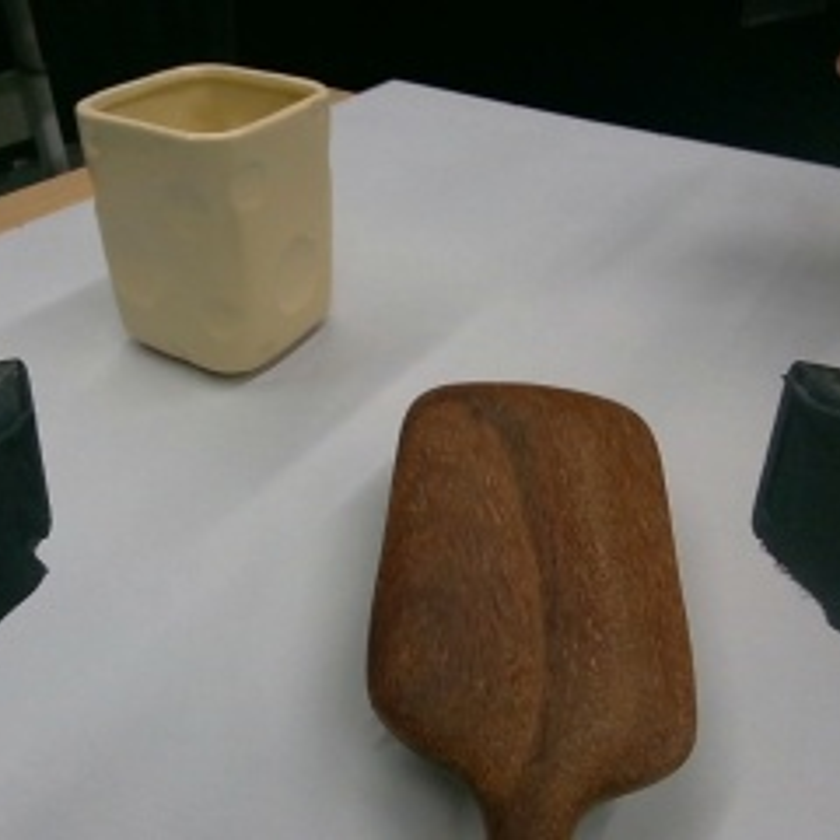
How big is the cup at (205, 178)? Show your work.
Actual span ≈ 13.3 cm
Opposite edges: (201, 68), (213, 369)
Apparent span = √((213 − 201)² + (369 − 68)²) = 301 px
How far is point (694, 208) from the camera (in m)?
0.476
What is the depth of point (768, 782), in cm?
19.7
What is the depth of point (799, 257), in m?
0.426
